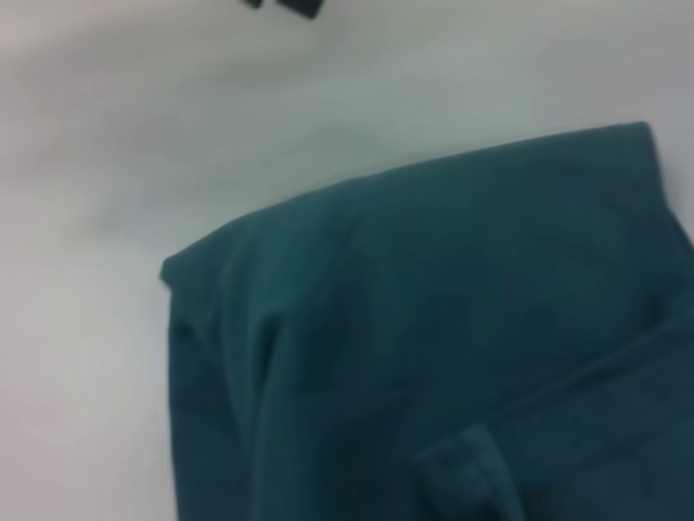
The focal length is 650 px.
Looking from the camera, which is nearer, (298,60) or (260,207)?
(260,207)

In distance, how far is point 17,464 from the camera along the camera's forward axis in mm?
264

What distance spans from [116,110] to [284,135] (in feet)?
0.307

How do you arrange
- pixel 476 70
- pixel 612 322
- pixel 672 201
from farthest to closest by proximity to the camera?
pixel 476 70 → pixel 672 201 → pixel 612 322

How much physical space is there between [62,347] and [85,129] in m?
0.123

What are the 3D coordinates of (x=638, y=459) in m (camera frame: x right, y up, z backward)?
(0.101, -0.070, -0.235)

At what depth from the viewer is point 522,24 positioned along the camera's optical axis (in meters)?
0.369

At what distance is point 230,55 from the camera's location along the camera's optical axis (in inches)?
14.52

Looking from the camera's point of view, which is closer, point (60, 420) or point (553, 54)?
point (60, 420)

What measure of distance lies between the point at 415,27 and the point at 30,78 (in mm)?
217

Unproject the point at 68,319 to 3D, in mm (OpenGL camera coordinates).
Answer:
(-127, -25, -295)

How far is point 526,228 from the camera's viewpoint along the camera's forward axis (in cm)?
26.8

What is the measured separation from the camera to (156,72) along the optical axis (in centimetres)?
36.6

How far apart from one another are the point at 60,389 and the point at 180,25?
0.218m

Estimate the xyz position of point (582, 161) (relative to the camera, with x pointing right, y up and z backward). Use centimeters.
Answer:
(10.3, 4.6, -29.7)

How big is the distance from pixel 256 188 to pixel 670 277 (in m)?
0.189

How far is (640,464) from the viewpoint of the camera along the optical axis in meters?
0.235

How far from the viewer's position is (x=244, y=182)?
325 mm

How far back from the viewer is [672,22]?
1.198 feet

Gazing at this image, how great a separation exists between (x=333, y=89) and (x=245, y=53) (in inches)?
2.26

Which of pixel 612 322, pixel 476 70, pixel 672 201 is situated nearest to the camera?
pixel 612 322

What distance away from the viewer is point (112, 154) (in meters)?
0.339

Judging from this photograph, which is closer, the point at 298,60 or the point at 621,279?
the point at 621,279
